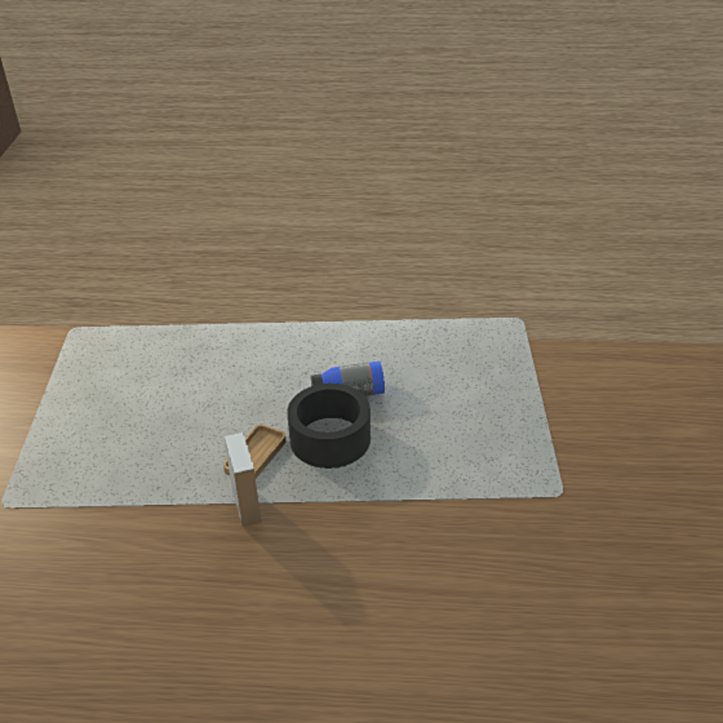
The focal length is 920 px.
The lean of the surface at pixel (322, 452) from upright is 0°.
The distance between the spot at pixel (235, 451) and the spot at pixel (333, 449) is 13.0 centimetres.
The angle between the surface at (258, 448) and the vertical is 89°.
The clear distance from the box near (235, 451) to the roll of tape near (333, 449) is 6.9 centimetres.
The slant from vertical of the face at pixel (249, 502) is 0°.
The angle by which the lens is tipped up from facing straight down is 51°.
